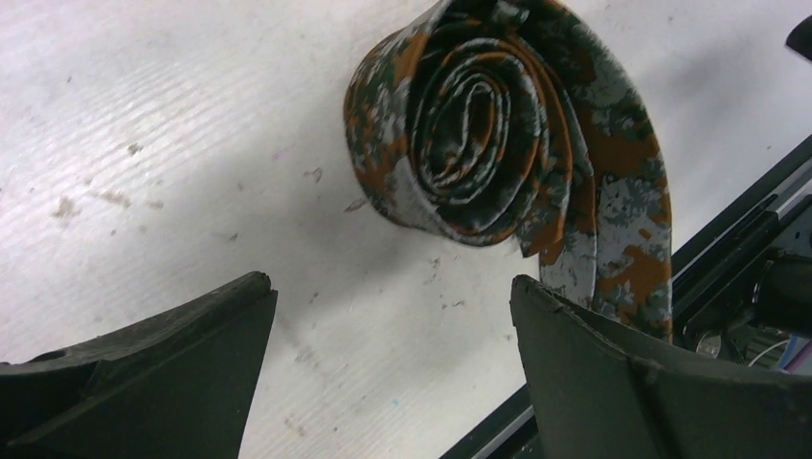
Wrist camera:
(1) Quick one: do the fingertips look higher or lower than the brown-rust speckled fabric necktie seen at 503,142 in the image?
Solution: lower
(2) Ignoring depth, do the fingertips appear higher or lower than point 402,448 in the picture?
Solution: higher
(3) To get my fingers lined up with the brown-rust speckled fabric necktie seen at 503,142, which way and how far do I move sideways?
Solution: 4.7 cm to the right
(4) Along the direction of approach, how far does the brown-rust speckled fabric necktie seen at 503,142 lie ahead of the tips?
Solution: 6.4 cm
